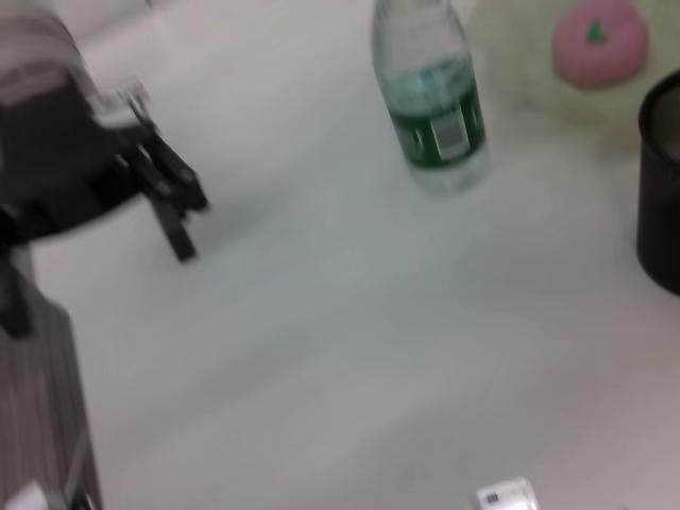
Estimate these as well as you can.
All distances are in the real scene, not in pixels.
<question>how far apart the spot at pixel x=222, y=432 and the spot at pixel x=214, y=422</question>
<answer>0.010 m</answer>
<question>The spot at pixel x=163, y=451 from the spot at pixel x=584, y=153, distance?</question>
<answer>0.336 m</answer>
<question>Where along the depth axis is the spot at pixel x=163, y=451, counting from the camera?</question>
<answer>0.394 m</answer>
<question>Give an estimate of the distance between the spot at pixel x=244, y=264 and the spot at pixel x=615, y=52.</question>
<answer>0.301 m</answer>
<question>Going by depth from the camera, is the spot at pixel x=222, y=432 the nearer one relative to the spot at pixel x=615, y=52? Yes or no?</question>
<answer>yes</answer>
<question>Please tell me the depth of the spot at pixel x=488, y=376 as seen from the camera.</question>
<answer>0.359 m</answer>
<question>Can you tell how far the spot at pixel x=214, y=422 is from the camera?</question>
<answer>0.395 m</answer>
<question>camera to the spot at pixel x=584, y=153 distance pls</question>
<answer>0.442 m</answer>
